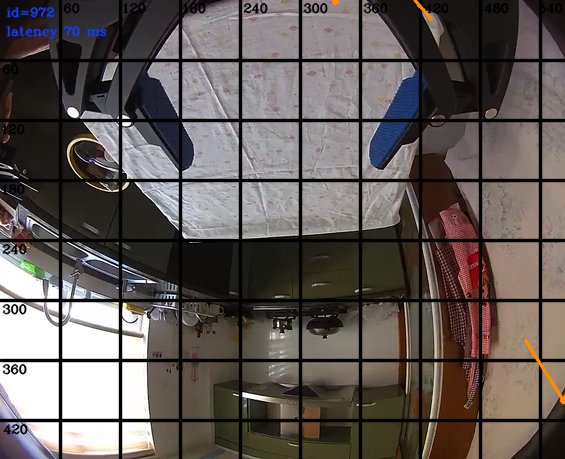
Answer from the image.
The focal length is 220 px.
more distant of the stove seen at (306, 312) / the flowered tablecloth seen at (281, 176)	the stove
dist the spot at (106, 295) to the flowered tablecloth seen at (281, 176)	144 centimetres
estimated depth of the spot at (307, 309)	167 centimetres
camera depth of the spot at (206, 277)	132 centimetres
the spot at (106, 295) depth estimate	102 centimetres
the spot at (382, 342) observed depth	163 centimetres
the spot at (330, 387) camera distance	157 centimetres
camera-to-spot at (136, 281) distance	106 centimetres
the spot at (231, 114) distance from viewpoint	29 centimetres
